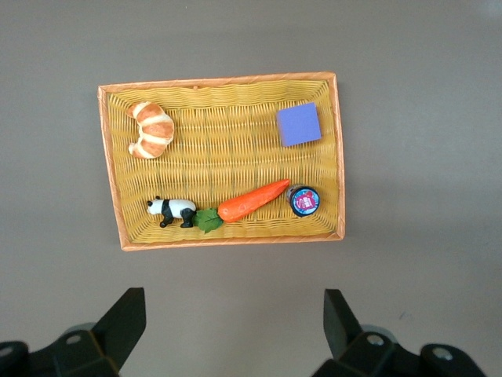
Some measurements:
Perspective aside, which is larger in reality, the basket near column 225, row 152 or the blue block near column 299, row 121?
Answer: The basket.
When the blue block near column 299, row 121 is moved to the croissant, does it go right or left in the photo?
Answer: Left.
Could you work out how the croissant near column 155, row 125 must move to reach the basket near column 225, row 152, in terms of the camera's left/right, up/down and forward/back? Roughly is fine.
Answer: Right by 114 mm, down by 40 mm and forward by 53 mm.
